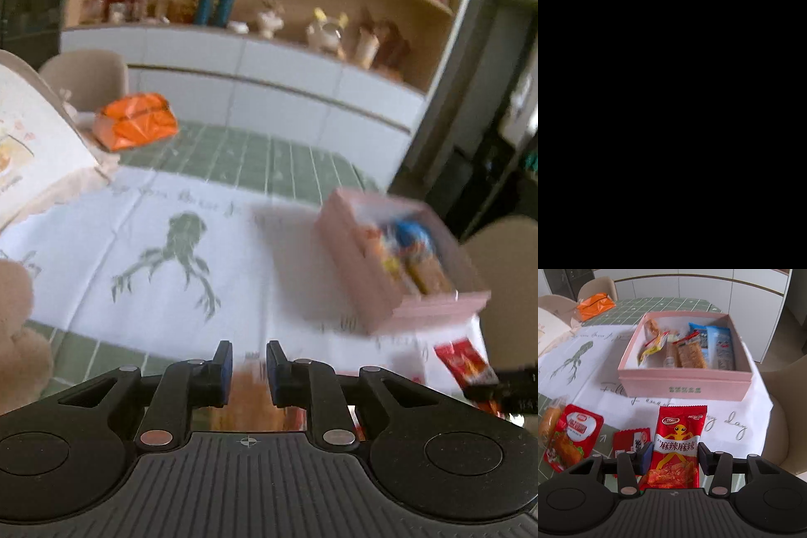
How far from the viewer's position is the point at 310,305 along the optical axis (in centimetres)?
34.3

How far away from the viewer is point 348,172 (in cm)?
63.0

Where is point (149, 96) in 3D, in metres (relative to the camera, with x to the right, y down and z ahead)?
(-0.215, -0.320, 0.477)

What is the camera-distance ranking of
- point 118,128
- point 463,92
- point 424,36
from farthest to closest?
point 463,92
point 424,36
point 118,128

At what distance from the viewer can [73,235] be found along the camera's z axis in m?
0.316

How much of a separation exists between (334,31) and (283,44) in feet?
0.947

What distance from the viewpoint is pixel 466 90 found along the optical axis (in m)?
2.178

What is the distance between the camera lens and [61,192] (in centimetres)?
34.3

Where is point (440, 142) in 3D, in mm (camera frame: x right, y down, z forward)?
(1746, -1268, 2589)

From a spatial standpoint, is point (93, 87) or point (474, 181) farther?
point (474, 181)

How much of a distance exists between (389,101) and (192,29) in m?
0.881

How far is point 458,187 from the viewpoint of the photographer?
72.76 inches

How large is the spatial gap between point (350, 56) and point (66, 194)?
128.9 centimetres

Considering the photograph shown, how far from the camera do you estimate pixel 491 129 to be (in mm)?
1687

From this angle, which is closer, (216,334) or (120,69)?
(216,334)

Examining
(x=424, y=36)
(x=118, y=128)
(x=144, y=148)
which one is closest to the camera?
(x=118, y=128)

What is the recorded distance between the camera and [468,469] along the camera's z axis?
4.4 centimetres

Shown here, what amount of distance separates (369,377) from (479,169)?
2265 millimetres

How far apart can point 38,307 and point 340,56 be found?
1361mm

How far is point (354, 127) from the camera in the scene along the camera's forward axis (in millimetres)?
1248

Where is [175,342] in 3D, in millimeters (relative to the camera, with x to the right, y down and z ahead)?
(-85, 67, 267)

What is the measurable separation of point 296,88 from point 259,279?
3.604 feet

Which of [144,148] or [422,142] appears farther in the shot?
[422,142]
